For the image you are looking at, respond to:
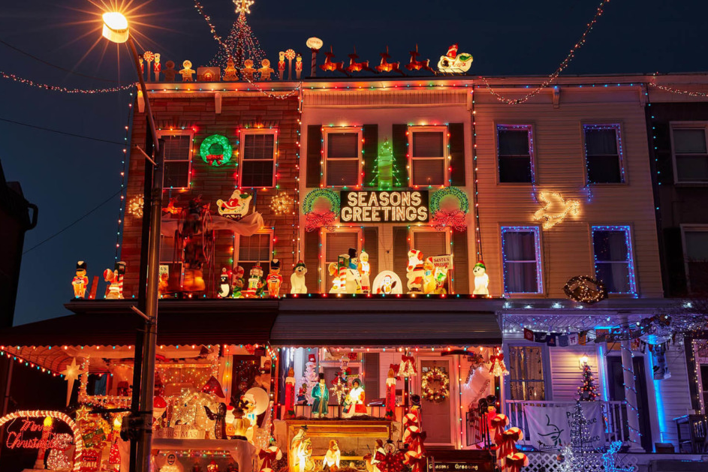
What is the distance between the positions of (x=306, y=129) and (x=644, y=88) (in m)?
9.64

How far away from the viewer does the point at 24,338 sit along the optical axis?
59.4 feet

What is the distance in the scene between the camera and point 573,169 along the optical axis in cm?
2156

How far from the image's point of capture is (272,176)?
71.9 ft

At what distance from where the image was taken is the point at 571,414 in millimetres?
17790

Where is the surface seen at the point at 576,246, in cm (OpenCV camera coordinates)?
(608, 29, 2095)

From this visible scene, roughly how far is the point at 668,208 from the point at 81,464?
53.7ft

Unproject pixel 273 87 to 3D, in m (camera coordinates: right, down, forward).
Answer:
(-2.33, -4.31, 22.13)

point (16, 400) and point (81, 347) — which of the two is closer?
point (81, 347)

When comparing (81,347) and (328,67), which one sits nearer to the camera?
(81,347)

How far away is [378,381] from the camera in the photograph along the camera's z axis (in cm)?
2103

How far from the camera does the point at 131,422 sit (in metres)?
9.62

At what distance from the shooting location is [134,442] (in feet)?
32.6

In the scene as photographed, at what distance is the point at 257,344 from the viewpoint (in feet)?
57.4

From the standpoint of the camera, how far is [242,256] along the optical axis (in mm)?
21436

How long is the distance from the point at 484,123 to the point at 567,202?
3244 millimetres

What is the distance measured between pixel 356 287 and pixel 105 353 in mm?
6694

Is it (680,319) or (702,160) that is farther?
(702,160)

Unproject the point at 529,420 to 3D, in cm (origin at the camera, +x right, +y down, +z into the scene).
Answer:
(414, 435, 1797)

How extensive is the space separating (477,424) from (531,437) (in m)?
1.89

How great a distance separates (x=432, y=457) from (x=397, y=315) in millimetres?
3490
